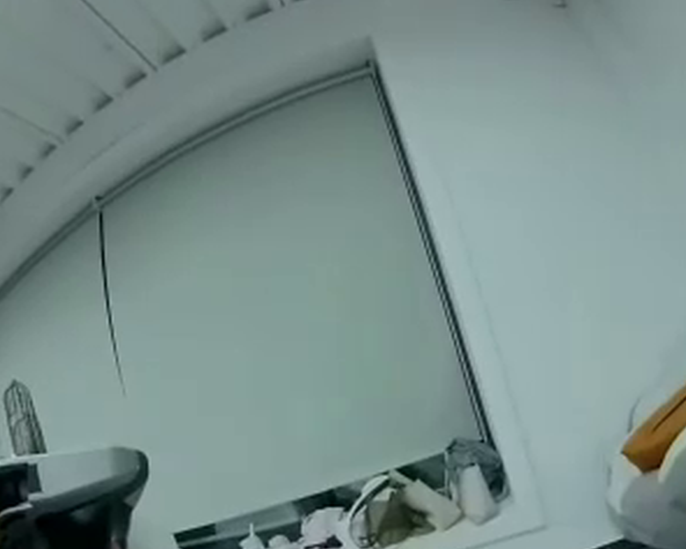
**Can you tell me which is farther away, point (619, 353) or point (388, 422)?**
point (388, 422)

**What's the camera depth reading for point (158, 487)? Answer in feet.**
about 5.5ft

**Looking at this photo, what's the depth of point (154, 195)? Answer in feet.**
about 6.8ft

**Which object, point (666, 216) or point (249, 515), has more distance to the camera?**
point (249, 515)

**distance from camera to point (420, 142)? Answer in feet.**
about 4.8ft

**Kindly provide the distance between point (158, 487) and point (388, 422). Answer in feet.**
about 4.4ft

